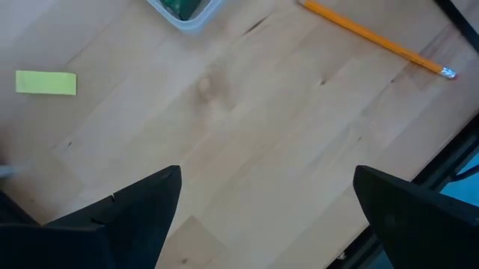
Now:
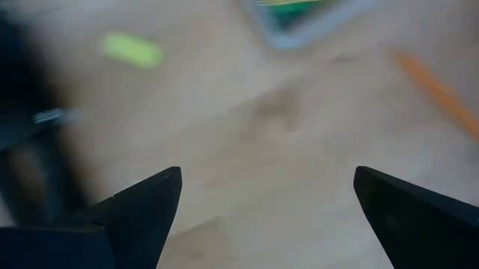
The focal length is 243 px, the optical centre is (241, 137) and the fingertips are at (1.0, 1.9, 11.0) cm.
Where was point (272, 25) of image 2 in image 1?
[171, 14]
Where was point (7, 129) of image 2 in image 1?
out of view
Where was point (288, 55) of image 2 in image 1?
[201, 39]
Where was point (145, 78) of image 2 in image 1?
[74, 102]
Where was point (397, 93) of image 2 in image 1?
[318, 40]
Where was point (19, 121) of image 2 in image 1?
out of view
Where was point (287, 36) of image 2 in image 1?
[191, 20]
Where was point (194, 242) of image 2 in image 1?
[179, 246]
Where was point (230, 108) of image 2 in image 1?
[167, 104]
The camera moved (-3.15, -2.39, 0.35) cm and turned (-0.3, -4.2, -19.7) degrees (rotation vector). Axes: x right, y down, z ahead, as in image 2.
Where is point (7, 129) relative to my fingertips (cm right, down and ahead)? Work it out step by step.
In image 1: out of view, so can't triangulate
Depth by eye ≈ 21.7 cm
Right of the camera ≈ -21.2 cm
Down from the camera ≈ -0.7 cm
Offset = (right, down, depth) − fingertips = (-21.2, -0.7, 21.7) − (1.0, 1.9, 11.0) = (-22.2, -2.6, 10.7) cm
Would the fingertips close on that exact spot? no
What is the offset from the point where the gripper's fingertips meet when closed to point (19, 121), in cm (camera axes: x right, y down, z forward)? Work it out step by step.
In image 1: out of view, so can't triangulate
Depth by eye ≈ 21.9 cm
Right of the camera ≈ -20.2 cm
Down from the camera ≈ -1.5 cm
Offset = (right, down, depth) − fingertips = (-20.2, -1.5, 21.9) − (1.0, 1.9, 11.0) = (-21.2, -3.4, 10.9) cm
Would the fingertips close on that exact spot? no
